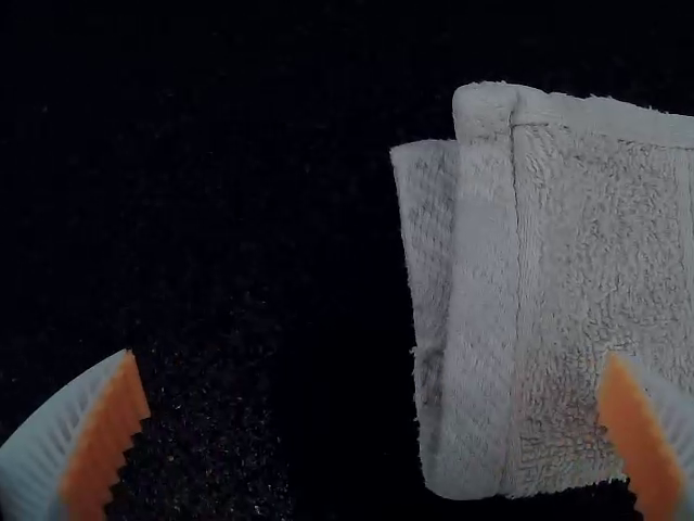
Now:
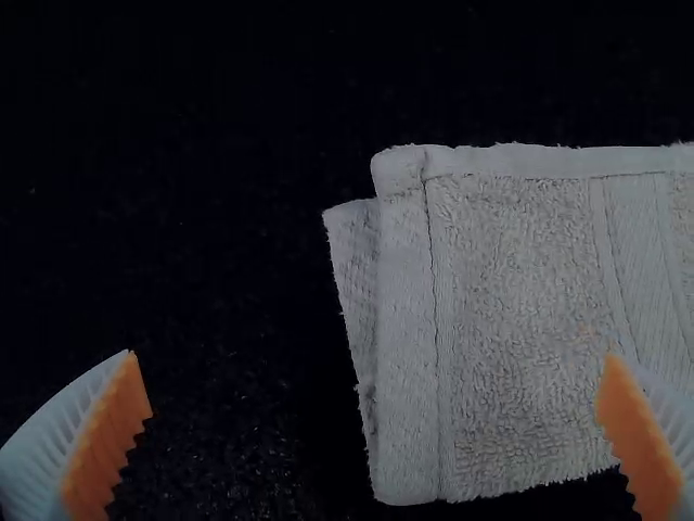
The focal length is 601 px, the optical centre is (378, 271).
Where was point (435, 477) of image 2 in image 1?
[498, 471]
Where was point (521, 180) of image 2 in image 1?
[613, 141]
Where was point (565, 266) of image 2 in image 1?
[648, 241]
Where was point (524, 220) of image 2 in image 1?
[610, 185]
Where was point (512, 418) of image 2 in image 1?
[582, 407]
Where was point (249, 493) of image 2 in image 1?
[269, 462]
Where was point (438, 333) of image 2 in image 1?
[517, 307]
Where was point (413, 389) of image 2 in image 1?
[486, 370]
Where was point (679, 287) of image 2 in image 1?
out of view
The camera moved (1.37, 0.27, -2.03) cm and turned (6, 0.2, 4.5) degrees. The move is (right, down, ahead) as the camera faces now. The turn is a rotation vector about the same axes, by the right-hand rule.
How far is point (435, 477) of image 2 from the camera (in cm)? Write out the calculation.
Same point in image 1: (498, 471)
Lens distortion: too large to triangulate
Depth by eye: about 12.2 cm
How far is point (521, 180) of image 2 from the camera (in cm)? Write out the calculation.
Same point in image 1: (613, 141)
Lens distortion: too large to triangulate
Depth by eye: about 14.4 cm
